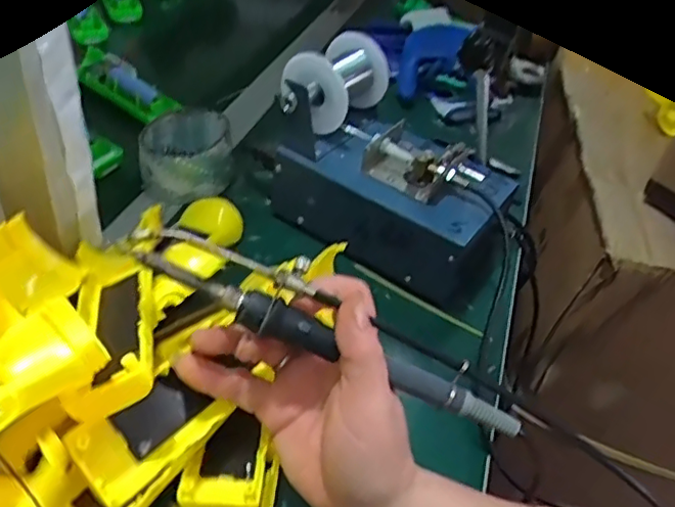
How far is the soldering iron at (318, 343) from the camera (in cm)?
30.7
